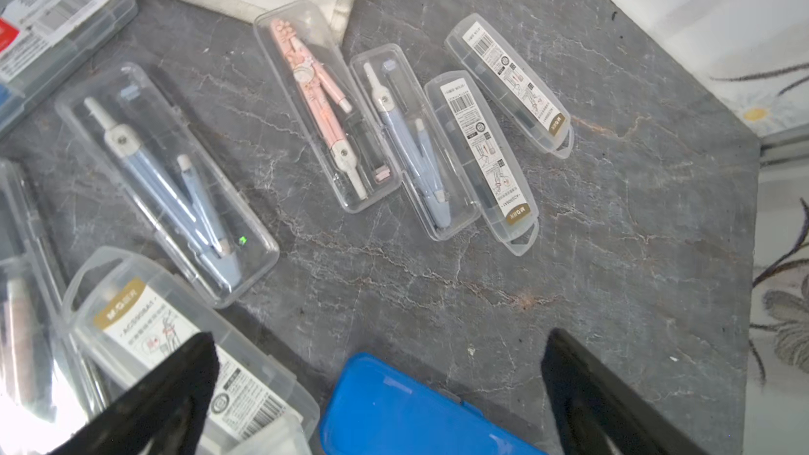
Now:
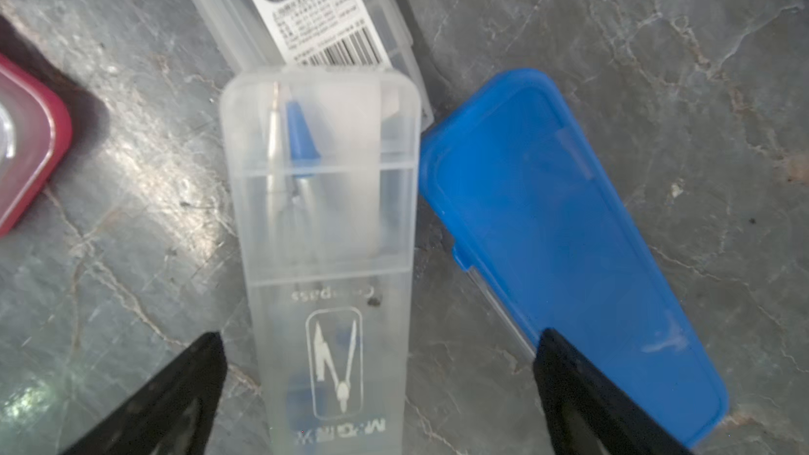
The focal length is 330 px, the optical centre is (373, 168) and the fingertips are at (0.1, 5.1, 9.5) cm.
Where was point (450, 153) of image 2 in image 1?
[338, 423]
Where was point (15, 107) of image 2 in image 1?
out of view
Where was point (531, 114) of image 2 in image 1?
[370, 376]
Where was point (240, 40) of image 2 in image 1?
[208, 441]
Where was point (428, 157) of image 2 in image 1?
[325, 435]
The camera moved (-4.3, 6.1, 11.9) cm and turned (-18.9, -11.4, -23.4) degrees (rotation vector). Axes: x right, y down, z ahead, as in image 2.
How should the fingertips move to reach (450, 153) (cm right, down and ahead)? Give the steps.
Match in image 1: (338, 423)
Lens distortion: small, but non-square pixels can throw off triangulation
Estimated depth ≈ 10.3 cm
Right of the camera = (x − centre x) × depth / focal length = (450 − 373) × 10.3 / 330 = 2.4 cm
Down from the camera = (y − centre y) × depth / focal length = (153 − 168) × 10.3 / 330 = -0.5 cm
From the fingertips = (right, down, depth) − fingertips = (2.4, -0.5, 10.3) − (0.1, 5.1, 9.5) = (2.3, -5.6, 0.8) cm
Would the fingertips close on that exact spot? no
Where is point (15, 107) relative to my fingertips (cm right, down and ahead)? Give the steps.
Match in image 1: out of view, so can't triangulate
Estimated depth ≈ 8.5 cm
Right of the camera = (x − centre x) × depth / focal length = (15 − 373) × 8.5 / 330 = -9.2 cm
Down from the camera = (y − centre y) × depth / focal length = (107 − 168) × 8.5 / 330 = -1.6 cm
From the fingertips = (right, down, depth) − fingertips = (-9.2, -1.6, 8.5) − (0.1, 5.1, 9.5) = (-9.3, -6.7, -1.0) cm
Would the fingertips close on that exact spot? no
